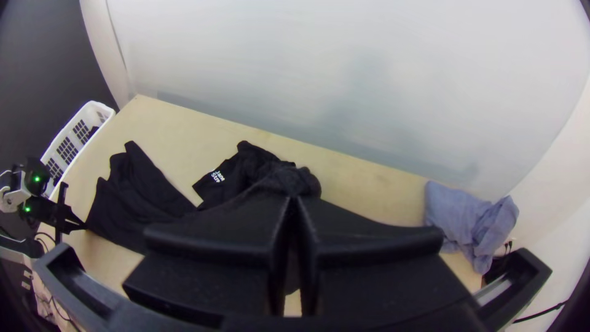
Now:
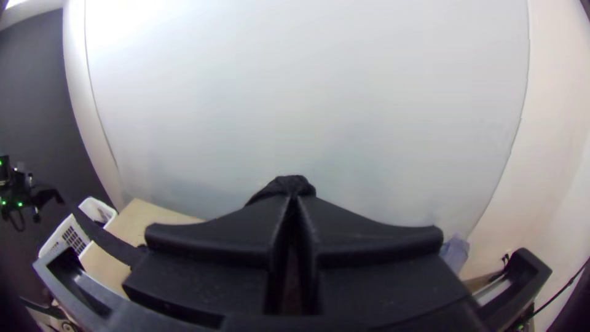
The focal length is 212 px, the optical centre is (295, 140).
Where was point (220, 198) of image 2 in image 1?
[239, 92]
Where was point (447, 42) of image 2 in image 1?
out of view
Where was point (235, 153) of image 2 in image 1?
[269, 31]
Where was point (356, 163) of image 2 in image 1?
[422, 71]
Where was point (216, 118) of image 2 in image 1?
out of view
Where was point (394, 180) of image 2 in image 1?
[455, 107]
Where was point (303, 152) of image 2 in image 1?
[360, 41]
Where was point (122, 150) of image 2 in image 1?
[131, 43]
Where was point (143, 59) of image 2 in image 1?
out of view
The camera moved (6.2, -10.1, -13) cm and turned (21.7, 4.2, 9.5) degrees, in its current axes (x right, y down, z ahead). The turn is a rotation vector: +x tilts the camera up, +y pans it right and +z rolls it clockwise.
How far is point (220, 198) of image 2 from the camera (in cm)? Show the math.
In image 1: (239, 92)
Lens distortion: too large to triangulate
Depth by eye ≈ 76.4 cm
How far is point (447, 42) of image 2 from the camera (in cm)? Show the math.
In image 1: out of view, so can't triangulate
Depth by eye ≈ 38.3 cm
